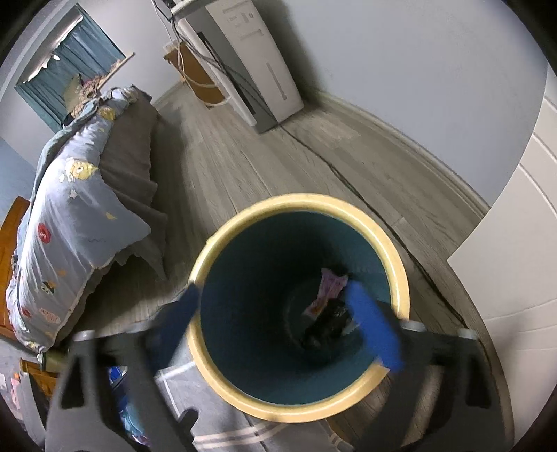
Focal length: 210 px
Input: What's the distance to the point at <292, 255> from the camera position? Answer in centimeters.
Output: 36 cm
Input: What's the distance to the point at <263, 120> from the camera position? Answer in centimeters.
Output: 76 cm
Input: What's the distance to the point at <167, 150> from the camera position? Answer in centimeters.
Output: 117 cm
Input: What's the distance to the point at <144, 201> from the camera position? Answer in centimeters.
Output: 71 cm
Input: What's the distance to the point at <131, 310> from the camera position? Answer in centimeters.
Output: 68 cm
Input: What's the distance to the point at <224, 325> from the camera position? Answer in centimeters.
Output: 28 cm
